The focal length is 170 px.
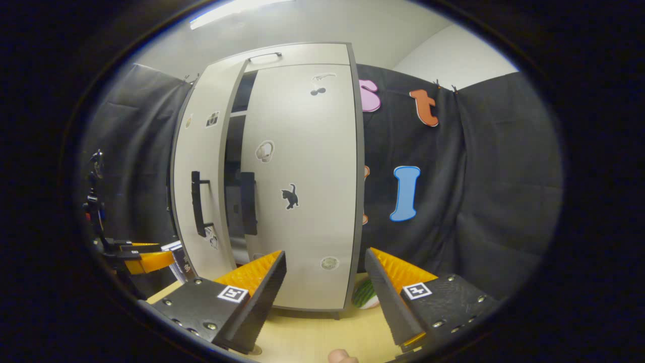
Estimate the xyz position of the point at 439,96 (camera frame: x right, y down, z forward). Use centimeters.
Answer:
(72.5, -63.2, 66.6)

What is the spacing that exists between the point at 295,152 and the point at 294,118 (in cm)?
9.1

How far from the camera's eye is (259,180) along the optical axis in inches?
13.80

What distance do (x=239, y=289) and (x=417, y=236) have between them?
1021mm

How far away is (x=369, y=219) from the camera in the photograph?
82.4 centimetres

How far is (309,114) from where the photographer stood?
33.5 centimetres

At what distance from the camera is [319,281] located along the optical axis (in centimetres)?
36.8

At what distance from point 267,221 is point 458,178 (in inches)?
39.80

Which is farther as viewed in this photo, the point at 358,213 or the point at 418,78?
the point at 418,78

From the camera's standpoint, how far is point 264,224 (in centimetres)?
35.8

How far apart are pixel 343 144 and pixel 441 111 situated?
834 millimetres

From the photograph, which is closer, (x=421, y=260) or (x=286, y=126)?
(x=286, y=126)

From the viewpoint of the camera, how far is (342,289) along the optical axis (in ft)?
1.22

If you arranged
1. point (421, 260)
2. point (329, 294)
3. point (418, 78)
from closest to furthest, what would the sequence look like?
point (329, 294)
point (418, 78)
point (421, 260)

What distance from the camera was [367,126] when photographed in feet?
2.36

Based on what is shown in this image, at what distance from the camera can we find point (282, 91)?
1.095ft

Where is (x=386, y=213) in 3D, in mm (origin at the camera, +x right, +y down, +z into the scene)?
(342, 173, 814)

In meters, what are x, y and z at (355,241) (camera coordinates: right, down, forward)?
(0.074, 0.148, 0.352)

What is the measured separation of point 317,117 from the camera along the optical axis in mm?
334

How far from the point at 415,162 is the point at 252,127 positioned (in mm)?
767

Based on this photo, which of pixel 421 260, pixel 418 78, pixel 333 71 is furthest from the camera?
pixel 421 260

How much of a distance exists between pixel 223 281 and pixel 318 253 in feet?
1.01

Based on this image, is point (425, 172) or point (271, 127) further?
point (425, 172)
